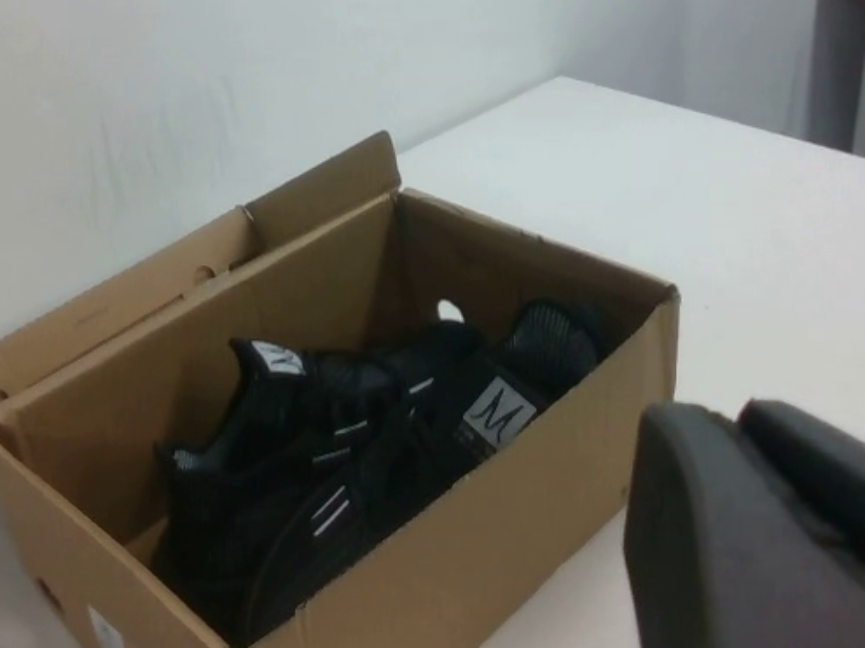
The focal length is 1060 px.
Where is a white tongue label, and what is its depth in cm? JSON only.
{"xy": [282, 360], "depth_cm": 58.8}
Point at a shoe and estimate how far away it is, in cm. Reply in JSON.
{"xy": [434, 439], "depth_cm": 53.4}
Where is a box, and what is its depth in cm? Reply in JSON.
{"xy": [345, 259], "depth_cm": 69.3}
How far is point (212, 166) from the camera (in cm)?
91.7
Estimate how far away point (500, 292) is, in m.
0.672
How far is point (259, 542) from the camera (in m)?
0.556
